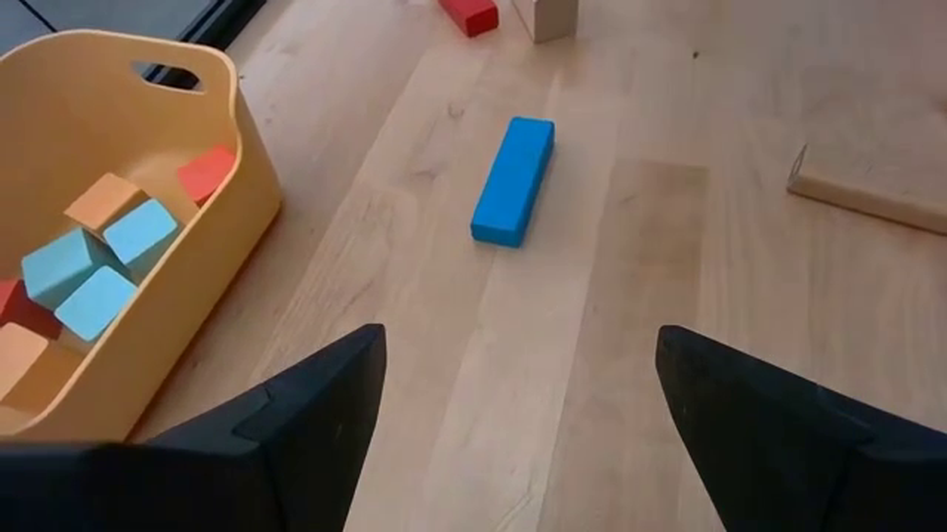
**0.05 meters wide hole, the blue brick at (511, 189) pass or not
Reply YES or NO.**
YES.

